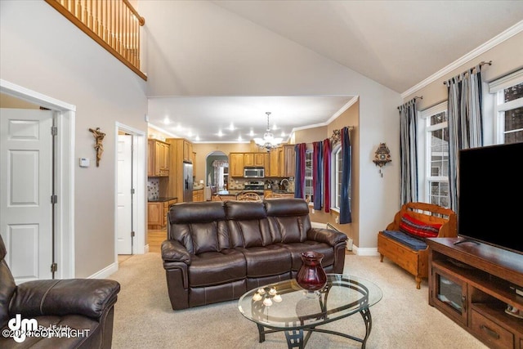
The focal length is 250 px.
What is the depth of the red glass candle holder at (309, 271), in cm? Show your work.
Opposite edges: (311, 251), (311, 291)
Real size ≈ 32.0 cm
Apparent size = 291 − 251 = 40 px
Depth = focal length × real size / apparent size = 250 × 32.0 / 40 = 200.0 cm
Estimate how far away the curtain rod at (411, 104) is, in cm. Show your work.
Opposite edges: (399, 112), (422, 98)
Real size ≈ 41.8 cm
Apparent size = √((422 − 399)² + (112 − 98)²) = 27 px
Depth = focal length × real size / apparent size = 250 × 41.8 / 27 = 387.0 cm
